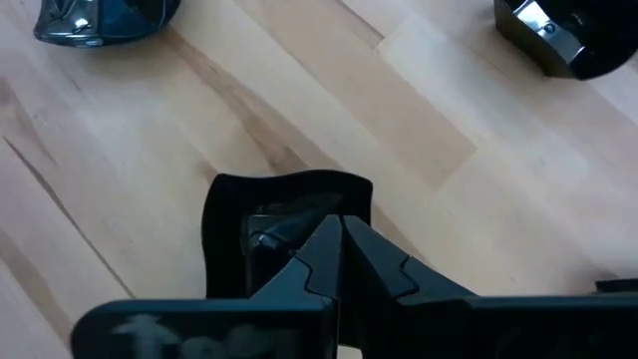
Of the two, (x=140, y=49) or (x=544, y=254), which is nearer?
(x=544, y=254)

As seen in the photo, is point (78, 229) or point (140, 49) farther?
point (140, 49)

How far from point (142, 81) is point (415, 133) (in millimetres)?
185

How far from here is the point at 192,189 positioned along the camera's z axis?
0.203 meters

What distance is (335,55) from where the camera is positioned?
22.0 cm

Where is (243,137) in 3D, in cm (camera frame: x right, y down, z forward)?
(-4.8, -2.6, 20.9)

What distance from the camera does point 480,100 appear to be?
0.212 meters

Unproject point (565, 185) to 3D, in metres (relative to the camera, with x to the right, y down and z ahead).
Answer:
(0.154, 0.006, 0.200)

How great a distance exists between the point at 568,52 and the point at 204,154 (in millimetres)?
227

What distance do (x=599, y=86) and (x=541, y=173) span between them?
75mm

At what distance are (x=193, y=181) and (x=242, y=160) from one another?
33 mm

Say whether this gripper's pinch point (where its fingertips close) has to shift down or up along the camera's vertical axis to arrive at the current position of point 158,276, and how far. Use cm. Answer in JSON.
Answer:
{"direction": "down", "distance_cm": 4.1}

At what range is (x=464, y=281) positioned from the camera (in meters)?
0.190

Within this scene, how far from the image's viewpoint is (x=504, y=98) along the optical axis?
0.212 m

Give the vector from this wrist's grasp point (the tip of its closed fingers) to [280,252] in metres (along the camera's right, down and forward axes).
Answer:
(-0.030, 0.021, 0.058)

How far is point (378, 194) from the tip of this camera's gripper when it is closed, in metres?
0.096

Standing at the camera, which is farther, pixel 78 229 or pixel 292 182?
pixel 78 229

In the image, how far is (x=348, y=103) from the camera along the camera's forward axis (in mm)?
213

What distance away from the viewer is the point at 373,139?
20.8cm

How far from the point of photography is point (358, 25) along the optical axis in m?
0.224

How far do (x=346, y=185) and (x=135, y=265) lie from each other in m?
0.137

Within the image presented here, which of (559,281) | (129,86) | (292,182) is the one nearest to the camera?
(292,182)

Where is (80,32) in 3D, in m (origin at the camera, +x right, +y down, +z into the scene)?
(-0.151, -0.092, 0.204)

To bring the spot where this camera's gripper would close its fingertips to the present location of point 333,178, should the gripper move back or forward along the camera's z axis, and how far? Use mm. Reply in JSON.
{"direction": "forward", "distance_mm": 57}

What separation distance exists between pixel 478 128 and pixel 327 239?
16.7 cm

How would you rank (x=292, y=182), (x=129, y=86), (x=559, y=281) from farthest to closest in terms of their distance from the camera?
(x=129, y=86)
(x=559, y=281)
(x=292, y=182)

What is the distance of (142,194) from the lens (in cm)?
20.3
